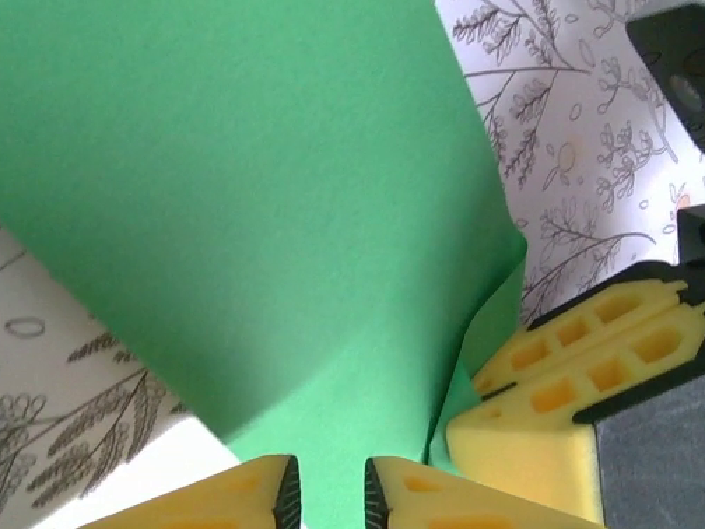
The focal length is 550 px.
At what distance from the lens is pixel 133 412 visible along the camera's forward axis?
9.6 cm

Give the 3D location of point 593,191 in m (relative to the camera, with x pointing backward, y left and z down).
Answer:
(-0.185, -0.080, -0.024)

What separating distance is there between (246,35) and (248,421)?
7.4 centimetres

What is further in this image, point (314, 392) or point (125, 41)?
point (314, 392)

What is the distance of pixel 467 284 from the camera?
0.477 ft

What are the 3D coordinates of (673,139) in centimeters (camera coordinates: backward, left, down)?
(-21.7, -12.3, -4.8)

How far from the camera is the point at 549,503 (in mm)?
118

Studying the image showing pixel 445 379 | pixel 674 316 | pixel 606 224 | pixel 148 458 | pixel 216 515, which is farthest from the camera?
pixel 606 224

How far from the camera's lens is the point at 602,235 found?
0.194 metres

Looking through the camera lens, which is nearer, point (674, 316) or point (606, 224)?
point (674, 316)

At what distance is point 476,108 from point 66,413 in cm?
11.5

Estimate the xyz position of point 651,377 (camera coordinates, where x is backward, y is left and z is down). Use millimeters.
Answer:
(-109, -58, 22)

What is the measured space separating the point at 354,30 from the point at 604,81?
10.4 centimetres

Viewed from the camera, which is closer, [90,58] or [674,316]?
[90,58]

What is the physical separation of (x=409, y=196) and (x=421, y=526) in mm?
78

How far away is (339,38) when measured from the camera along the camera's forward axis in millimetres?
111

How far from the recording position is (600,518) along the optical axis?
0.112 meters

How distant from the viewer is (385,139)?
0.121 m

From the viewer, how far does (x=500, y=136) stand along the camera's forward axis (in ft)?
0.491

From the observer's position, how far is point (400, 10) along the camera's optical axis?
12.0 centimetres

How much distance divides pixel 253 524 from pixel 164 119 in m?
0.065

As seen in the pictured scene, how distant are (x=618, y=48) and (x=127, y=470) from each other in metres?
0.186

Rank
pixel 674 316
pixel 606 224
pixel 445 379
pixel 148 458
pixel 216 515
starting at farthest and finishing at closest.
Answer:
pixel 606 224 → pixel 445 379 → pixel 674 316 → pixel 148 458 → pixel 216 515
